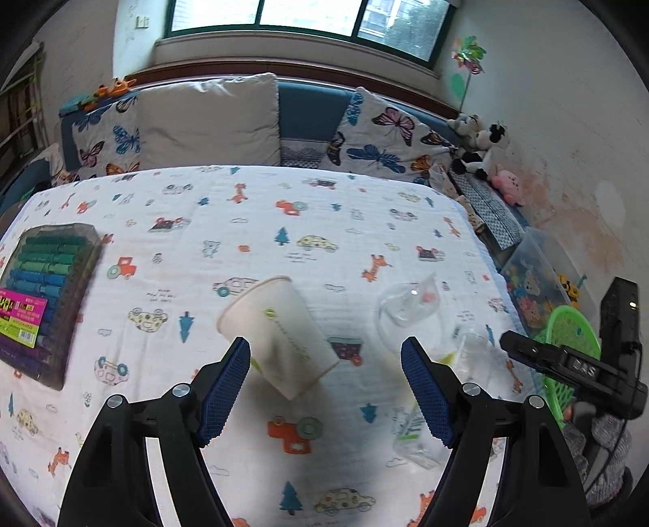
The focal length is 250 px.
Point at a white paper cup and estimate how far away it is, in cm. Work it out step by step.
Position in the image: (280, 336)
Edges: (243, 292), (319, 379)
Size in the image = √((319 − 243)² + (379 − 292)²) = 116 px
Real size ≈ 8.3 cm
Distance from the camera = focal length × real size ÷ size in the image = 250 × 8.3 ÷ 116 = 17.9 cm
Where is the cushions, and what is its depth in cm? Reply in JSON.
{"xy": [385, 134], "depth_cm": 92.9}
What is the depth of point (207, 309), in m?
0.23
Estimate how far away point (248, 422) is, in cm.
17.7
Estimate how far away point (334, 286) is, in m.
0.28
